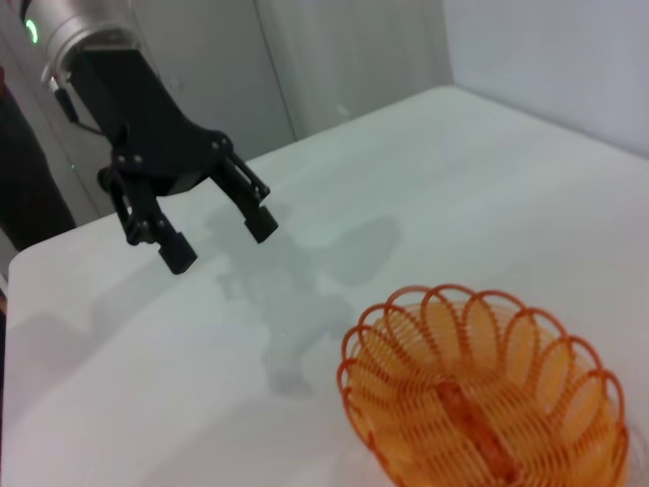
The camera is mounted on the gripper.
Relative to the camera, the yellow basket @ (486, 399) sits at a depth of 36.3 cm.
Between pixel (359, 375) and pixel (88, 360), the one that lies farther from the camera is pixel (88, 360).
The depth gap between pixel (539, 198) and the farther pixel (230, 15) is 118.7 cm.
